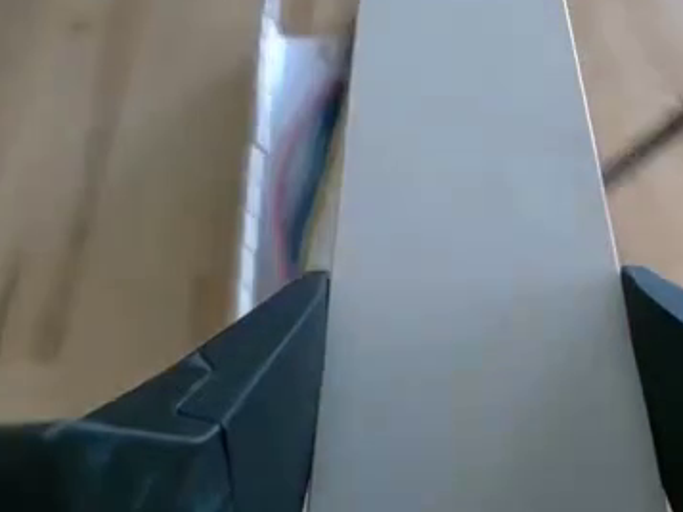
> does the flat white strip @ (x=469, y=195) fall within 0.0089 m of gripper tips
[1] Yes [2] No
[2]
